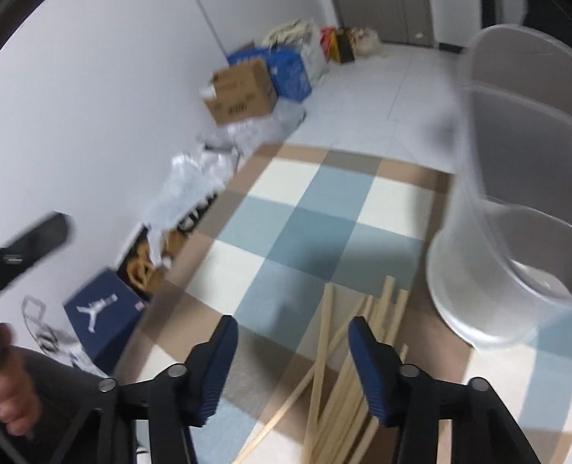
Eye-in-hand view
Comparing the spot at (x=323, y=66) and the spot at (x=431, y=351), the smaller distance from the camera belongs to the spot at (x=431, y=351).
In this photo, of the spot at (x=232, y=88) and the spot at (x=309, y=68), the one closer to the camera is the spot at (x=232, y=88).
The camera's distance to the spot at (x=184, y=72) comes out to 86 centimeters.
From the look of it, the spot at (x=117, y=217) is 80 centimeters from the camera.
A string stretched from the spot at (x=309, y=68) to the spot at (x=232, y=88) would measure 56 centimeters.
Seen from the camera, the spot at (x=388, y=175) lies at a depth of 24 centimeters.
Taking depth into account, the spot at (x=323, y=66) and the spot at (x=431, y=351) are 160 centimeters apart.
